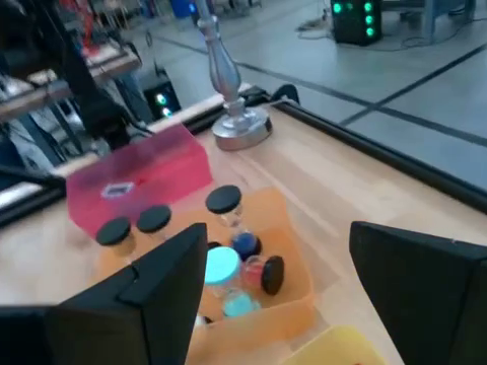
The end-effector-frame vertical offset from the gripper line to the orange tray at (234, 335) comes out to twenty-one centimetres down.
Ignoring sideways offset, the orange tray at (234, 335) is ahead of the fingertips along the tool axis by sixteen centimetres.
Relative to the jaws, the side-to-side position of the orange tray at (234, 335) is three centimetres to the left.
